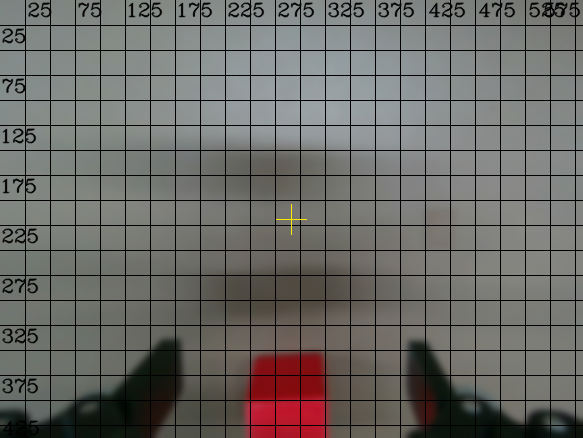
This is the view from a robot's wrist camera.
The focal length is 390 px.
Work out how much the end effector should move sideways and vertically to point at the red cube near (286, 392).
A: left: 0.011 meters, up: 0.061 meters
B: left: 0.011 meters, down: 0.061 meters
B
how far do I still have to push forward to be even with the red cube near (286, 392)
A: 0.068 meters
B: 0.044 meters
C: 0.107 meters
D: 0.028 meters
A
